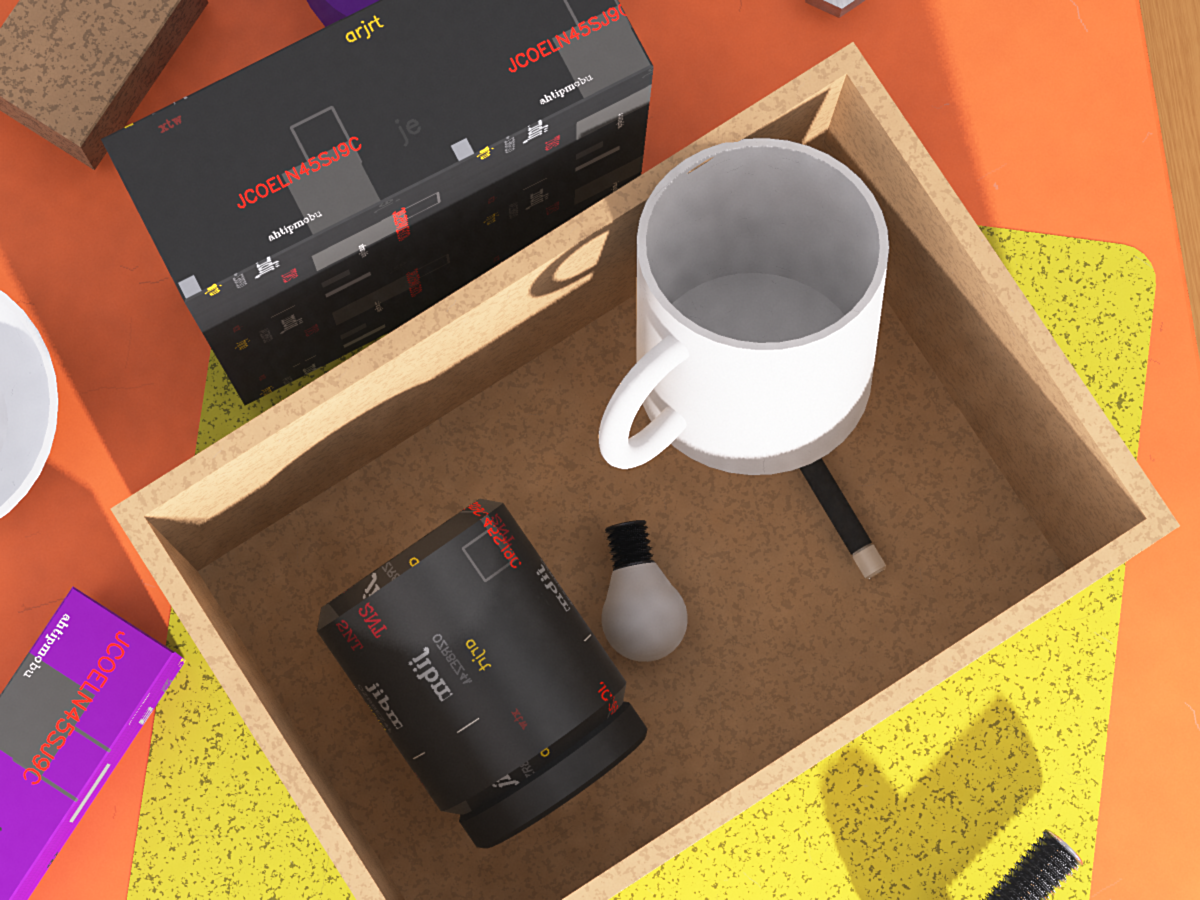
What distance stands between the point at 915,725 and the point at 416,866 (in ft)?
0.66

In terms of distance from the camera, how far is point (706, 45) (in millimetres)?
1293

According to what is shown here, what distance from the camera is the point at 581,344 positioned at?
4.170ft

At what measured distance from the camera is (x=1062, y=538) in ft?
4.05

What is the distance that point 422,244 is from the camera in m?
1.16

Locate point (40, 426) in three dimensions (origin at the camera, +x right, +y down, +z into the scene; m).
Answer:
(-0.214, -0.009, 1.243)

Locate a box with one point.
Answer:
[381,169]

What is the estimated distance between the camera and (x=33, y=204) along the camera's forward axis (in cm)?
128.0

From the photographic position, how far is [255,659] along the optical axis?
4.104ft

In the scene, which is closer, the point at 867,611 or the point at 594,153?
the point at 594,153

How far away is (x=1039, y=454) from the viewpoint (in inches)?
46.73

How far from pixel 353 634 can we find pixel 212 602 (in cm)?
9.1

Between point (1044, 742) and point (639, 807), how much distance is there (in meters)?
0.16

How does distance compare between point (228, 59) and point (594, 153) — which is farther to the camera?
point (228, 59)

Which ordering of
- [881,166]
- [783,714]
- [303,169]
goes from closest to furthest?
1. [303,169]
2. [881,166]
3. [783,714]

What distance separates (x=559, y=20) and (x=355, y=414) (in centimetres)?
16.7

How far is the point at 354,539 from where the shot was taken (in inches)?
49.55

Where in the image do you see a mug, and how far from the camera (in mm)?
(756, 280), 1182 mm

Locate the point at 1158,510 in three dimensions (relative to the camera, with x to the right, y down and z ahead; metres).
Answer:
(0.189, 0.020, 1.096)
